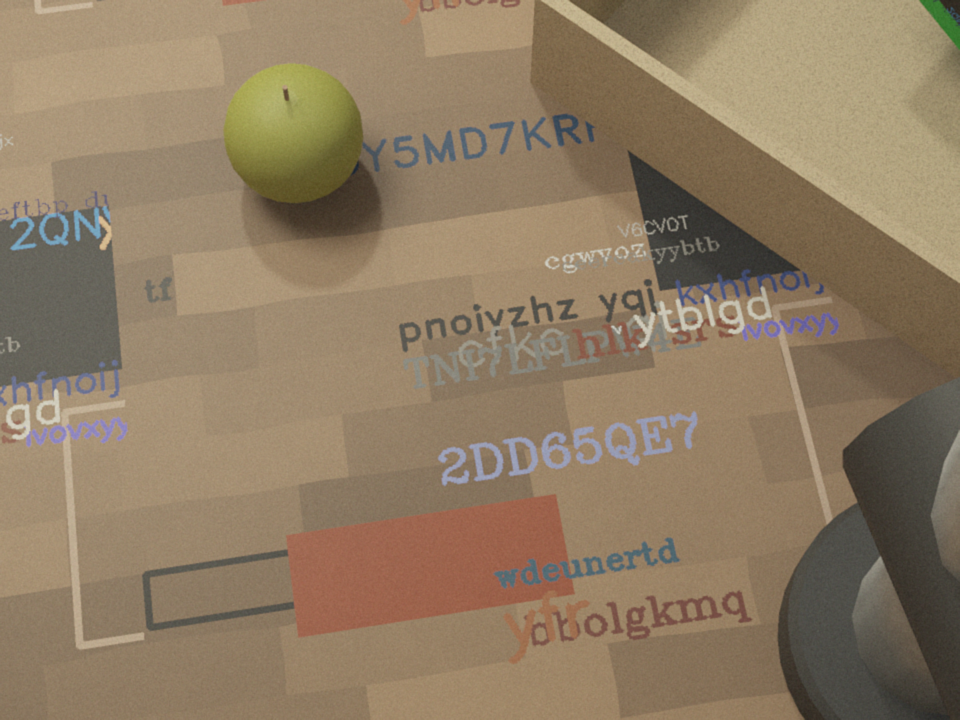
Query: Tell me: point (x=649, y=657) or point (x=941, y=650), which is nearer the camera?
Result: Point (x=941, y=650).
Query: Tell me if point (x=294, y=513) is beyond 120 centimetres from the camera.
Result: Nope.
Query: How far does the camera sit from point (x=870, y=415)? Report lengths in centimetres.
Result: 79.0 centimetres.
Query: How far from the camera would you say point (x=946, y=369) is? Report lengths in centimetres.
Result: 79.9 centimetres.
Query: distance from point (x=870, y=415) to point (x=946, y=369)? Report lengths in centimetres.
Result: 4.5 centimetres.
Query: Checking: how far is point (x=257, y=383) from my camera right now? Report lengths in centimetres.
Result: 79.6 centimetres.
